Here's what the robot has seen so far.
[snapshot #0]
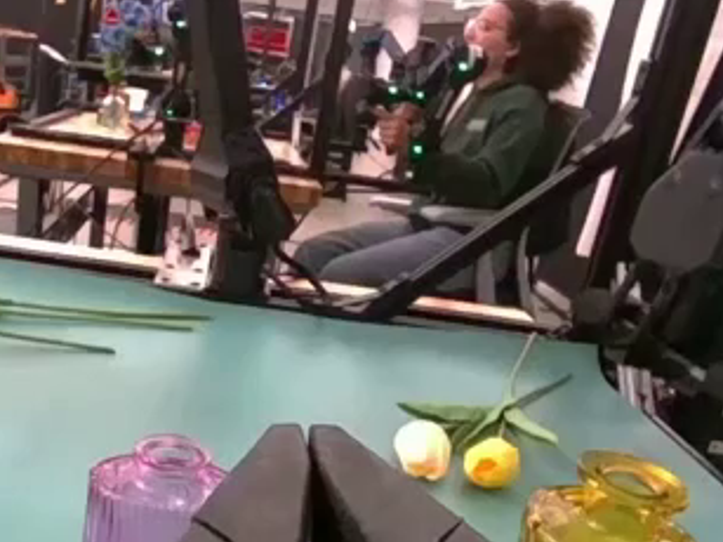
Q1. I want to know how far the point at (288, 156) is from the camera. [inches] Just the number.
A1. 80.2

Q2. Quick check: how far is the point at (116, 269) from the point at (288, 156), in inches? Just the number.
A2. 50.5

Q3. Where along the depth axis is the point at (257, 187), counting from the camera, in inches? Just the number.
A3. 28.1

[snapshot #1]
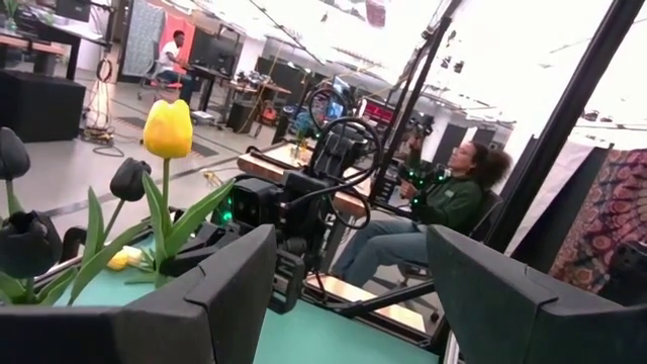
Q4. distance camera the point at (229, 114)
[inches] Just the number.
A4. 218.2

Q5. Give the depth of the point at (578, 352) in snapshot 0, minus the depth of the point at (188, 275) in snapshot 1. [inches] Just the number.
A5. 30.0

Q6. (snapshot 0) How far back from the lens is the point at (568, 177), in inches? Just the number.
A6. 30.7

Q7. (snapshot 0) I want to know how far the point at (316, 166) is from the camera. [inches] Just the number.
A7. 75.4

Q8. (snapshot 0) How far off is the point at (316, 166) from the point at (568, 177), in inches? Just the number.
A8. 46.8

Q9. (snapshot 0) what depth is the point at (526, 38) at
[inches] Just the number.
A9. 88.6

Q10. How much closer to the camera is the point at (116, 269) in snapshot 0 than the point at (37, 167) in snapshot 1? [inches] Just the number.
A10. 69.6

